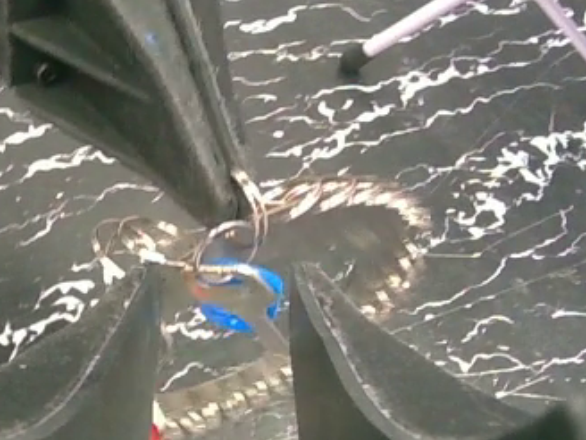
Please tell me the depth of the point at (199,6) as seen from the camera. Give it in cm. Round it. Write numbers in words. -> Seventeen centimetres
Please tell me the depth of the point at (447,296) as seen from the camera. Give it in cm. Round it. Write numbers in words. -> Fifty centimetres
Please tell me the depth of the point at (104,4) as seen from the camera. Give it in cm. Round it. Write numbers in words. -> Sixteen centimetres
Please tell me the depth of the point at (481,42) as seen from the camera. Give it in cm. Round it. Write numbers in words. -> Sixty-four centimetres
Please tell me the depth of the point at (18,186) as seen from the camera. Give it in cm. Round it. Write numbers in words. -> Fifty centimetres
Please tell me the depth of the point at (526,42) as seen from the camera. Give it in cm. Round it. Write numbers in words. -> Sixty-five centimetres
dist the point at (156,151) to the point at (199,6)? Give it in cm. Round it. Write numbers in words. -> Four centimetres
